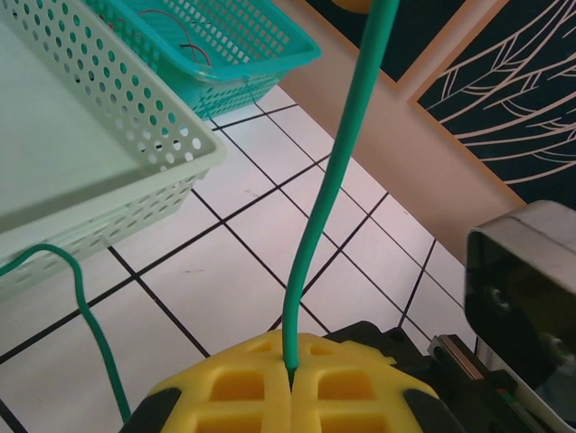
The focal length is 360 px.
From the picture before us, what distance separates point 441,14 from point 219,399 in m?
0.563

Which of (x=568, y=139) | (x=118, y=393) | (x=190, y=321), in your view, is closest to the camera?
(x=118, y=393)

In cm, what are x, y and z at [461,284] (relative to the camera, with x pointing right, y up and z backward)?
(24.3, -9.6, -49.8)

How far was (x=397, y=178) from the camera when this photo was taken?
0.597 metres

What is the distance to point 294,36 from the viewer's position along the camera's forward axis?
0.462 meters

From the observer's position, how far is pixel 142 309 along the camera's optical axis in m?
0.247

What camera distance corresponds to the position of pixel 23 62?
0.321 m

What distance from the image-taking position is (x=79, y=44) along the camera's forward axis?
11.87 inches

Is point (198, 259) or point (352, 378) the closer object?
point (352, 378)

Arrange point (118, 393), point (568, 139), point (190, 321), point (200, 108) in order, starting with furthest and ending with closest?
point (568, 139) → point (200, 108) → point (190, 321) → point (118, 393)

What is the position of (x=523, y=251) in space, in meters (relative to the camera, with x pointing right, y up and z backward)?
(0.060, -0.009, -0.090)

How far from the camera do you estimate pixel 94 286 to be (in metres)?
0.239

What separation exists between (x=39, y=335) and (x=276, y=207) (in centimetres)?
24.0

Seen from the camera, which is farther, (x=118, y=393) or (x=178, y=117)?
(x=178, y=117)

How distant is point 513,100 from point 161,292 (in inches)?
19.60

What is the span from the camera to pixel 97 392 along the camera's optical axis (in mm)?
204

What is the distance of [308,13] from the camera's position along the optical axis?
0.570m

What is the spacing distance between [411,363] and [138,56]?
0.287m

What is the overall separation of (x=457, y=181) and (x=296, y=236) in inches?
12.43

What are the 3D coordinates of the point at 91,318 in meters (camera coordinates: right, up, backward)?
(-0.126, -0.065, -0.226)

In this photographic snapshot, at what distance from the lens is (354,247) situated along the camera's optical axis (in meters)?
0.420

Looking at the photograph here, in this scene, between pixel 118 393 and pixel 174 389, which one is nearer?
pixel 174 389

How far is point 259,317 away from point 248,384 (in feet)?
0.742
